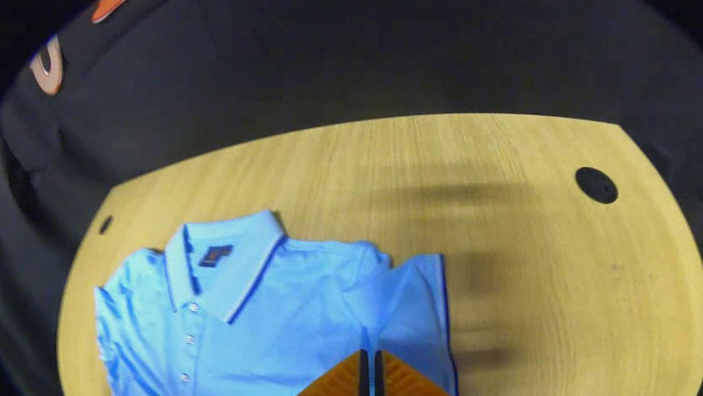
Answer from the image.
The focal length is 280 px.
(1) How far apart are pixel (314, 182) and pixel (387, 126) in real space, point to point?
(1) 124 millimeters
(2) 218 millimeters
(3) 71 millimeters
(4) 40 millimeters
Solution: (1)
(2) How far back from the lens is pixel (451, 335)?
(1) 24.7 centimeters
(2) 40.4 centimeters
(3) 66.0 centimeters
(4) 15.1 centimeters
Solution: (4)
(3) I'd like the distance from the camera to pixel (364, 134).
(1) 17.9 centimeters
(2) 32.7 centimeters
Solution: (2)
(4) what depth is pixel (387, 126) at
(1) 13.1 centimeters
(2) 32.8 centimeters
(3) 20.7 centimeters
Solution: (2)
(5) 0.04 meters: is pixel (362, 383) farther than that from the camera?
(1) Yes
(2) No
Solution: (1)
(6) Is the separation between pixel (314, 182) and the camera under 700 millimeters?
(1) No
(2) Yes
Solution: (2)
